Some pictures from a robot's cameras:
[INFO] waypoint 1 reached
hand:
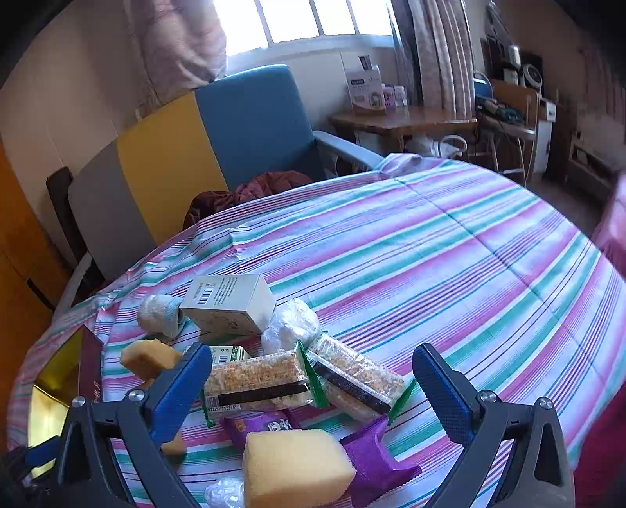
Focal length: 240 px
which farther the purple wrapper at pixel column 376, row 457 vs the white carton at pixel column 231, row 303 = the white carton
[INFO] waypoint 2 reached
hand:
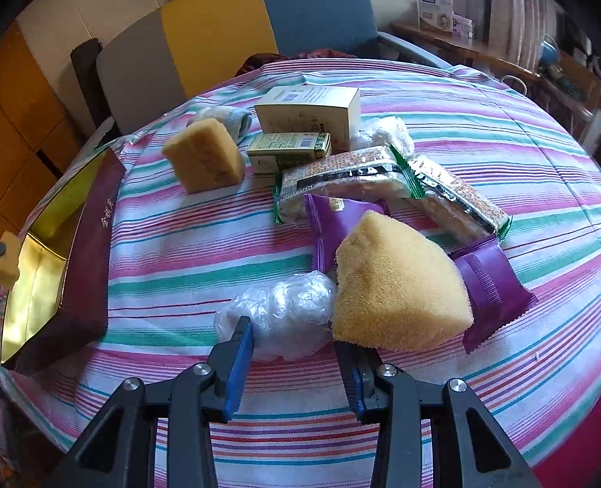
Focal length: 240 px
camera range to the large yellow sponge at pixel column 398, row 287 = 8.5 centimeters
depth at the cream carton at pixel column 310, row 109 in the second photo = 20.0 centimeters
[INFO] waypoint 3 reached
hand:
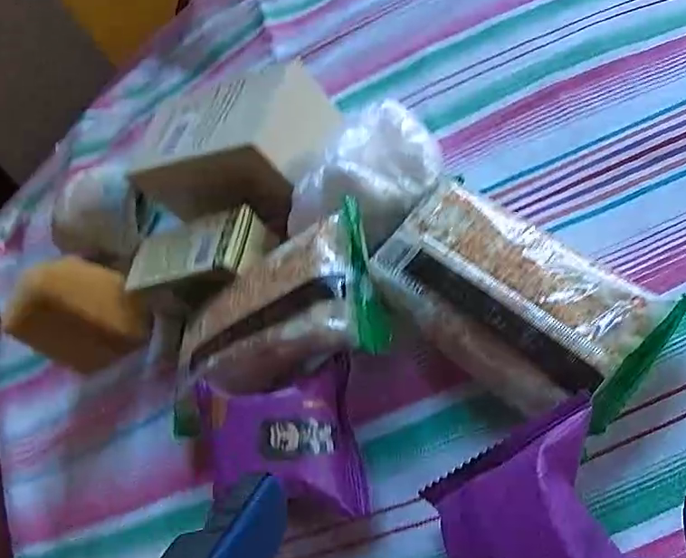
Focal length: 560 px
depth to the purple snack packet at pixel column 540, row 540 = 10.6 centimeters
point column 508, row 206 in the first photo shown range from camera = 31.9 centimeters
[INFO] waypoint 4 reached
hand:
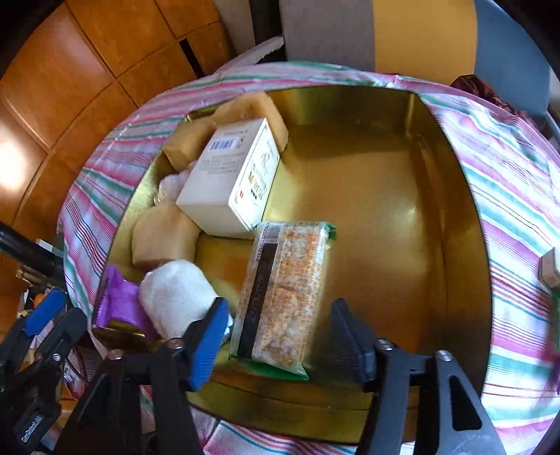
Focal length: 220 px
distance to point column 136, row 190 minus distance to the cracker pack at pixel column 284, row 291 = 4.8 centimeters
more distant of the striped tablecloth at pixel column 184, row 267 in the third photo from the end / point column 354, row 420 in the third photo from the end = the striped tablecloth at pixel column 184, row 267 in the third photo from the end
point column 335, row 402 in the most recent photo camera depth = 11.2 centimeters
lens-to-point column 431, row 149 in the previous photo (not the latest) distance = 21.3 centimeters
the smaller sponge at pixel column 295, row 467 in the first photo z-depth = 10.9 centimeters
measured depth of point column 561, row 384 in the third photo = 13.7 centimeters
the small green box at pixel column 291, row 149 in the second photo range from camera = 19.4 centimeters
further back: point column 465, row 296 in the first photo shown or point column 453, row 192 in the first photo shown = point column 453, row 192 in the first photo shown
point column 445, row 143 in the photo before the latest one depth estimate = 23.4 centimeters
